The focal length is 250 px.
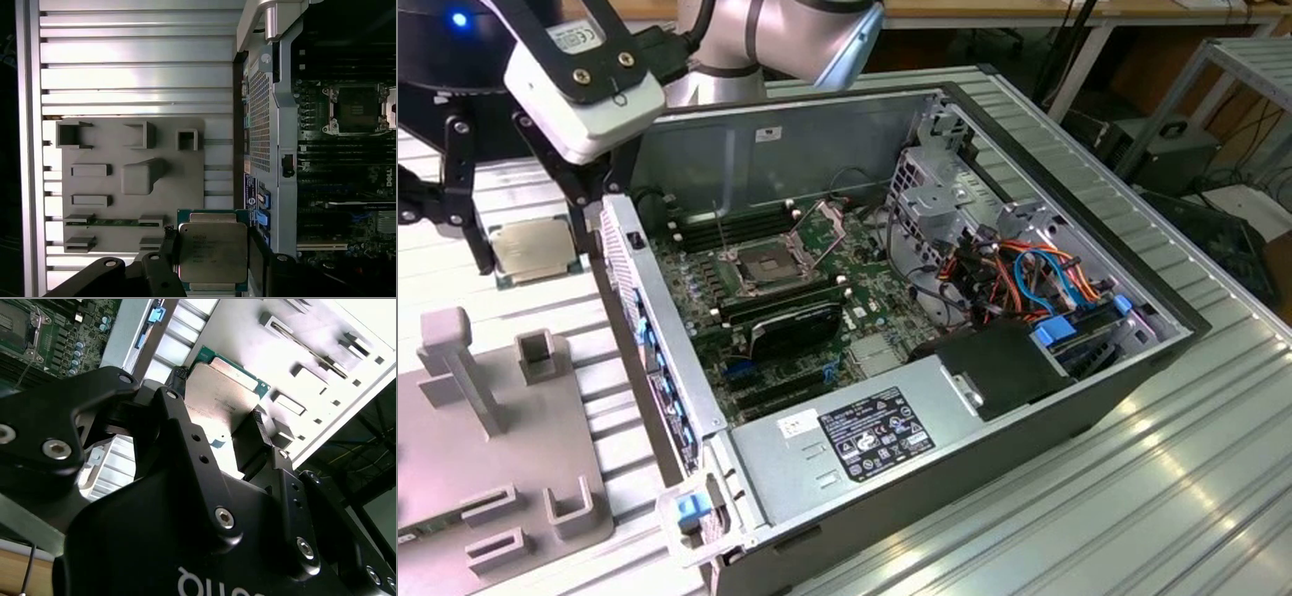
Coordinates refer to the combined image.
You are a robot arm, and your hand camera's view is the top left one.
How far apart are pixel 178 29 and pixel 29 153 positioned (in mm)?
302

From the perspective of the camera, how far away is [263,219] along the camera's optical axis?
241 mm

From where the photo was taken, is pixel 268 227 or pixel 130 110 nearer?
pixel 268 227

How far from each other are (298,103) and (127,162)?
26.9 centimetres

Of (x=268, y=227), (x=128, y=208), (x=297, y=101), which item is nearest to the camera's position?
(x=268, y=227)

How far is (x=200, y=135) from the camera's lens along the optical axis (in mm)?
373

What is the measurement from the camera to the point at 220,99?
37.4 cm

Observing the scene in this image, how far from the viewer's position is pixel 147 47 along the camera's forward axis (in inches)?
14.68

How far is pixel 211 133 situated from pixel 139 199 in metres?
0.148

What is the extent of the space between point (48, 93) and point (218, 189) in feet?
1.001

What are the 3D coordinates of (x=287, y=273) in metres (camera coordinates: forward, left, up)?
(0.099, -0.037, -0.049)

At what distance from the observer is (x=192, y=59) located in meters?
0.372

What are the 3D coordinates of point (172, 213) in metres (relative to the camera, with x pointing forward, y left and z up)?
(0.376, 0.038, -0.093)

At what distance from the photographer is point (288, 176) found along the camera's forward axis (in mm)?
208

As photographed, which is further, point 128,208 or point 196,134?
point 128,208

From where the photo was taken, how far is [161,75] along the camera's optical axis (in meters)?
0.374

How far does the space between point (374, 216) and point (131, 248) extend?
0.369 metres

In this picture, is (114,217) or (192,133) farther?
(114,217)

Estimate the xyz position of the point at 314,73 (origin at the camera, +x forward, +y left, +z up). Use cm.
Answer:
(35.1, -17.0, 11.5)

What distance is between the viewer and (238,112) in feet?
1.171

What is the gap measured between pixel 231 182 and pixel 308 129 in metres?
0.137

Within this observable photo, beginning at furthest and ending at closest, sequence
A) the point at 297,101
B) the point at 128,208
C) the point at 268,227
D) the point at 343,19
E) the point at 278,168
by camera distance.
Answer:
the point at 128,208, the point at 297,101, the point at 343,19, the point at 268,227, the point at 278,168

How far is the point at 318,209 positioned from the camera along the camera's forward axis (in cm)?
35.8
